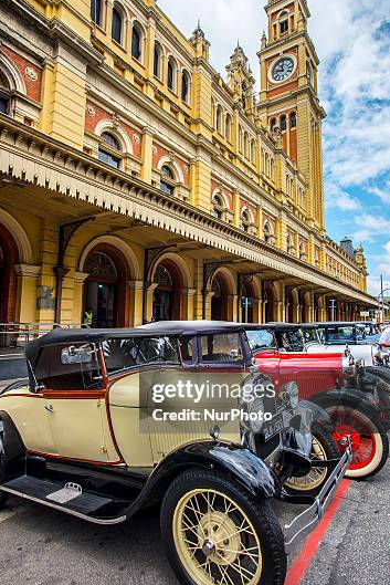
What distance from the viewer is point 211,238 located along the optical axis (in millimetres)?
12630

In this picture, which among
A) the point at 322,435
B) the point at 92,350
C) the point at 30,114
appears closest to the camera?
the point at 92,350

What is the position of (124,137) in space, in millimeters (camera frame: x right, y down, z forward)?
(-2694, -5893, 13343)

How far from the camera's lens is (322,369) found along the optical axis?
4.90 m

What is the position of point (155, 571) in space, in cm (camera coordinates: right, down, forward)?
(-28, 195, 250)

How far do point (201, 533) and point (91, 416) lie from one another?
47.4 inches

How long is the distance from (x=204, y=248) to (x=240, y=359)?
11.1 m

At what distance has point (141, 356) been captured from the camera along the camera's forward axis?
3.29m

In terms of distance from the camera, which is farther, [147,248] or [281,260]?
[281,260]

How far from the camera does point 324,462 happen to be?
133 inches

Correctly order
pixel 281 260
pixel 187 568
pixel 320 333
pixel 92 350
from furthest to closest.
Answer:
pixel 281 260
pixel 320 333
pixel 92 350
pixel 187 568

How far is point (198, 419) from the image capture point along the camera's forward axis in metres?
2.69

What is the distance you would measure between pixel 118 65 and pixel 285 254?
11597 mm

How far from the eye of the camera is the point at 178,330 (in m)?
2.81

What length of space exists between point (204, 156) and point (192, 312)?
26.0 feet

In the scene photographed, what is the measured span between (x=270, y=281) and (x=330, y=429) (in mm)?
19242

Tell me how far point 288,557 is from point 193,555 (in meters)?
0.88

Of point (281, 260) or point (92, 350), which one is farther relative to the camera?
point (281, 260)

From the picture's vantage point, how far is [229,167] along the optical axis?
65.1ft

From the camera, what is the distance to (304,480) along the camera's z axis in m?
3.71

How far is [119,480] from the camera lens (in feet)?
9.20

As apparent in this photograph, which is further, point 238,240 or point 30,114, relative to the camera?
point 238,240

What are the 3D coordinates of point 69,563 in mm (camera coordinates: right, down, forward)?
(-903, 1937, 2551)
